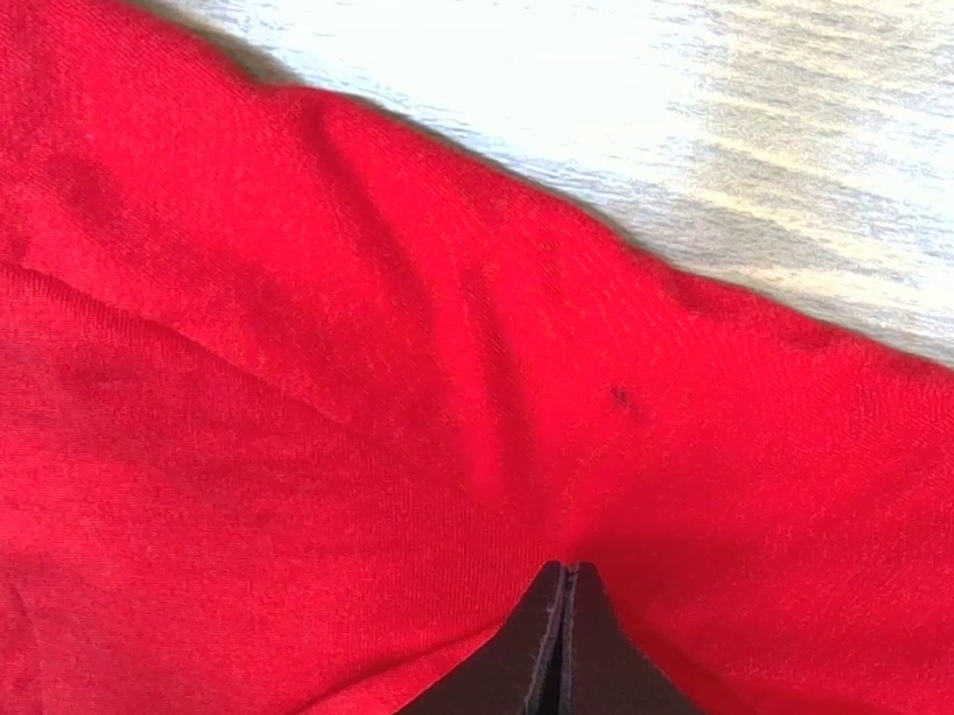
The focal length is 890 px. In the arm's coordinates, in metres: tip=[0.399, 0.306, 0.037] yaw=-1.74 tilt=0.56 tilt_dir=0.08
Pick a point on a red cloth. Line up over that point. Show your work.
Red cloth: pixel (232, 375)
Going straight down, the gripper lands at: (592, 543)
Error right in the picture ≈ -0.065 m
Error up in the picture ≈ 0.031 m
Picture right, in the arm's axes = (cos(yaw), sin(yaw)) = (cos(-1.74), sin(-1.74)) = (-0.168, -0.986)
Picture up, in the arm's axes = (-sin(yaw), cos(yaw)) = (0.986, -0.168)
Move = error right * picture right + error up * picture up = -0.065 * (-0.168, -0.986) + 0.031 * (0.986, -0.168) = (0.041, 0.059) m
New position = tip + move = (0.399, 0.306) + (0.041, 0.059) = (0.440, 0.365) m
Distance to move = sqrt(0.041^2 + 0.059^2) = 0.072 m
Lined up already (within 0.02 m)? 0.072 >= 0.02, so no
